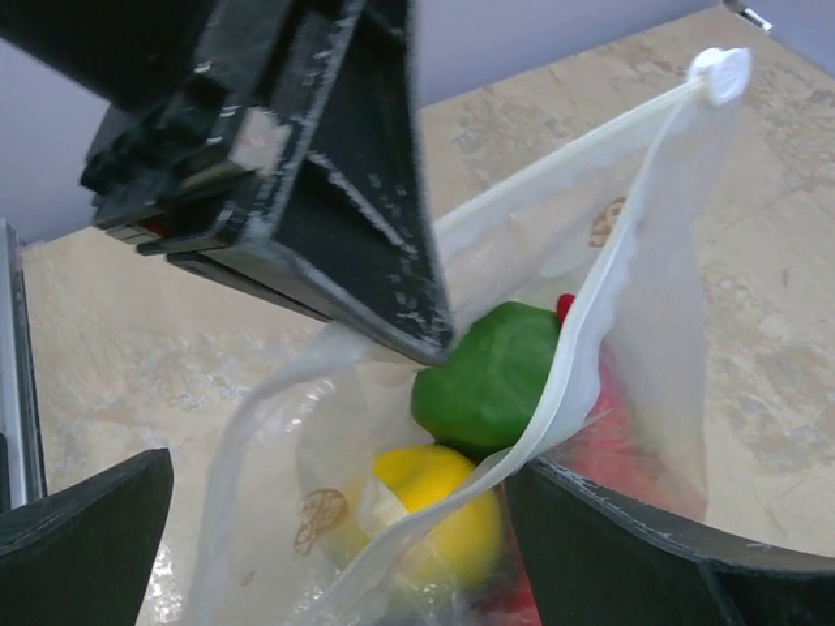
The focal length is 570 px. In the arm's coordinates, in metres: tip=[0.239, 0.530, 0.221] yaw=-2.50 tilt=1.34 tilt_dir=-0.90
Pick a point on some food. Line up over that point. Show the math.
Food: pixel (476, 394)
Where the gripper would land: (373, 589)
Error right in the picture ≈ 0.052 m
Error up in the picture ≈ 0.052 m
Picture right, in the arm's axes = (cos(yaw), sin(yaw)) = (cos(-2.50), sin(-2.50)) = (-0.801, -0.598)
Picture up, in the arm's axes = (-sin(yaw), cos(yaw)) = (0.598, -0.801)
Move = error right × picture right + error up × picture up = 0.052 × (-0.801, -0.598) + 0.052 × (0.598, -0.801) = (-0.011, -0.073) m
Goal = tip + move = (0.239, 0.530) + (-0.011, -0.073) = (0.228, 0.457) m
Distance to move = √((-0.011)² + (-0.073)²) = 0.074 m
Lined up already (within 0.02 m)? 0.074 ≥ 0.02, so no
